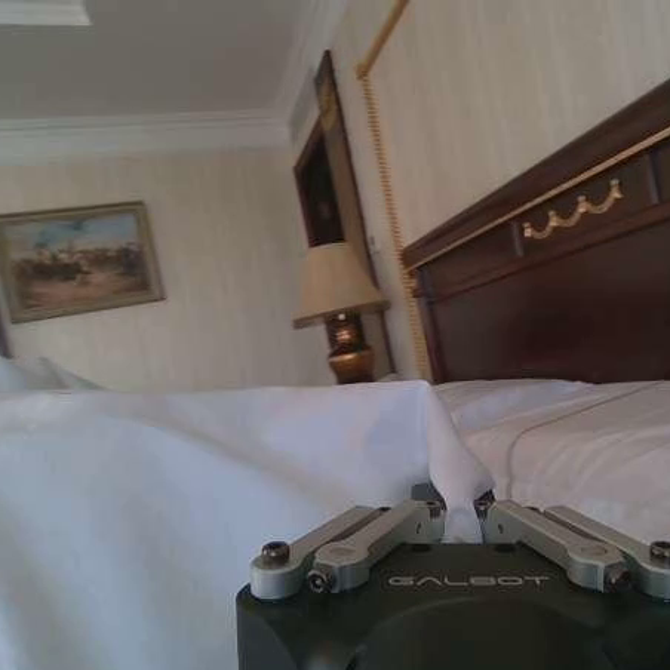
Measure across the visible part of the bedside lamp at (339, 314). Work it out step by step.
Real size ~ 53.4 cm
Opposite edges: (332, 366), (350, 246)
Size in pixels = sqrt((350 - 332)**2 + (366 - 246)**2) = 121 px
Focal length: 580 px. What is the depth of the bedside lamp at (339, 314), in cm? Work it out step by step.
Distance = focal length * real size / size in pixels = 580 * 53.4 / 121 = 256.0 cm
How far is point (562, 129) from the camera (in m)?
1.33
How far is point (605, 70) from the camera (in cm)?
118.0
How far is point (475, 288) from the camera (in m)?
1.80
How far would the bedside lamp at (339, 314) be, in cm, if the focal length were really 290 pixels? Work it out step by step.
Distance = focal length * real size / size in pixels = 290 * 53.4 / 121 = 128.0 cm
